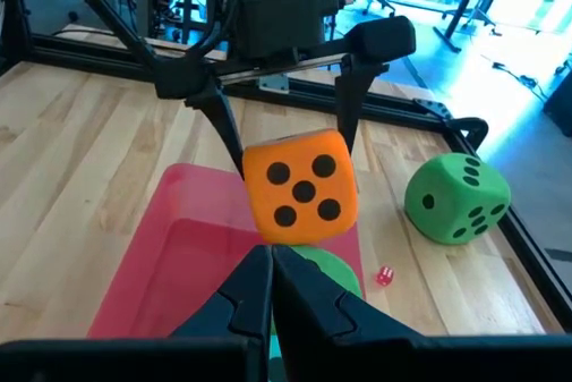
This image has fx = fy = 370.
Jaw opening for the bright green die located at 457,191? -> Something like 0.102 m.
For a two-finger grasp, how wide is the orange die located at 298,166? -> Maybe 0.077 m.
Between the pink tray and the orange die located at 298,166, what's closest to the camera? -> The orange die sits closer.
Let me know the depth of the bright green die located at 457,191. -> Its depth is about 0.392 m.
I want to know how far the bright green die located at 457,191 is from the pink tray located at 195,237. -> Roughly 0.283 m in a straight line.
